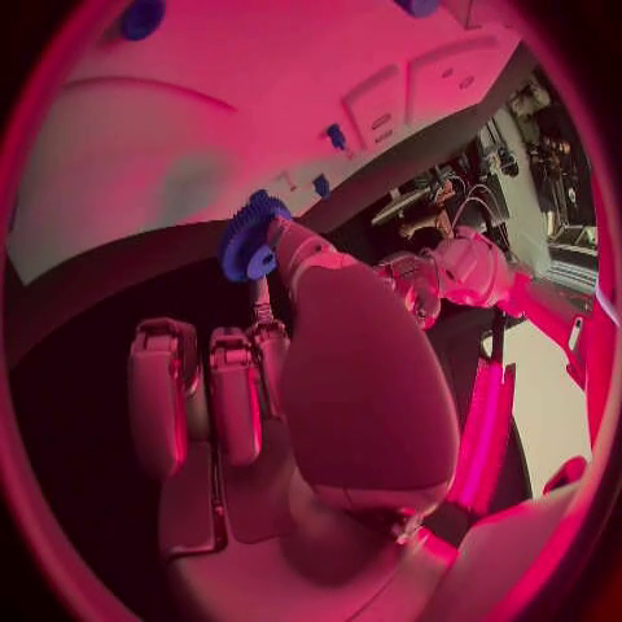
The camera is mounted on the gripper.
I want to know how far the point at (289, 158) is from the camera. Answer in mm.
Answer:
The camera is 152 millimeters from the point at (289, 158).
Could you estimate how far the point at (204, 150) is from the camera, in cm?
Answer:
It's 8.8 centimeters away.
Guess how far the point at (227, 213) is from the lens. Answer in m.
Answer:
The camera is 0.178 meters from the point at (227, 213).
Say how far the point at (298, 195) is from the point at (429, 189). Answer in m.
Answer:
Estimated: 1.482 meters.
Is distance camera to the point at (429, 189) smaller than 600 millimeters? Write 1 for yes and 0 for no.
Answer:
0
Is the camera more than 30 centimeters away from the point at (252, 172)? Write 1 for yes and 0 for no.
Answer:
0
